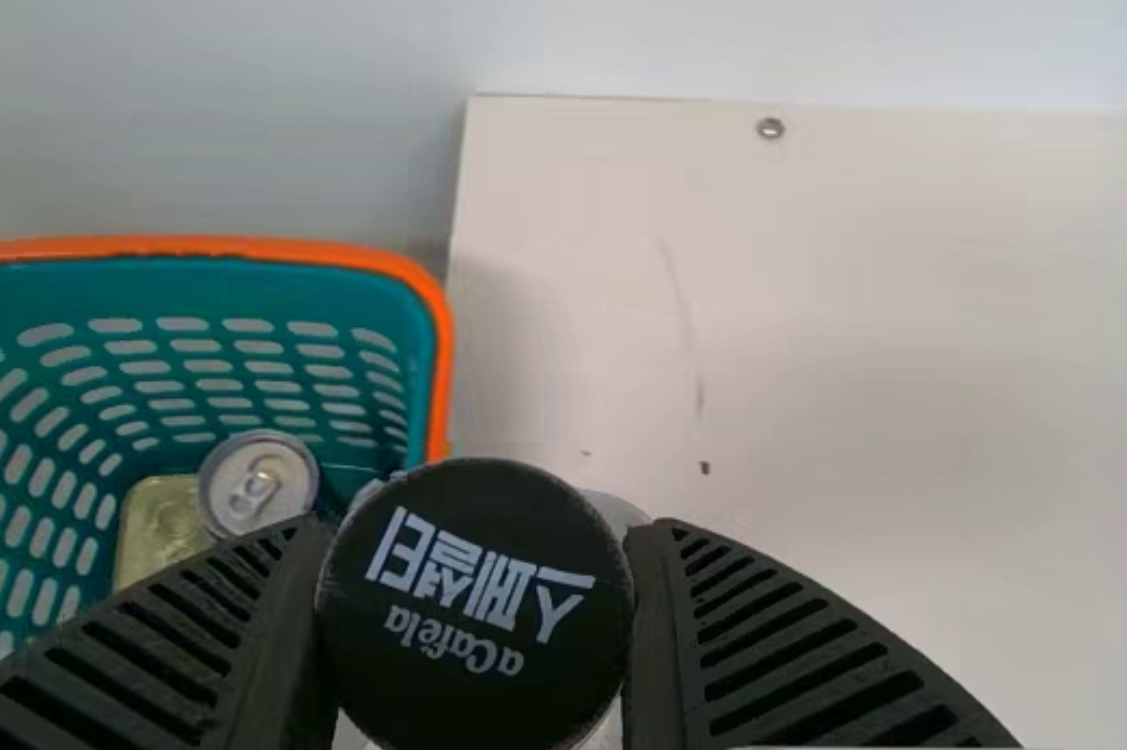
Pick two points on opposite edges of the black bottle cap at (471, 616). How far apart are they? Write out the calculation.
True span ≈ 3.8 cm
Edges: (317, 616), (630, 616)
Apparent span = 630 - 317 = 313 px
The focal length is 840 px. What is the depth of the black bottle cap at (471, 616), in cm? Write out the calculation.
Distance from the camera = focal length × true span / apparent span = 840 × 3.8 / 313 = 10.2 cm
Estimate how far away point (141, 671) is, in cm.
8.8
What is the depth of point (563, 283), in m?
0.429
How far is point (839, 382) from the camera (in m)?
0.405
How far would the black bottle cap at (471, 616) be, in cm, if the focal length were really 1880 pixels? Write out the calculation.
Distance from the camera = focal length × true span / apparent span = 1880 × 3.8 / 313 = 22.8 cm
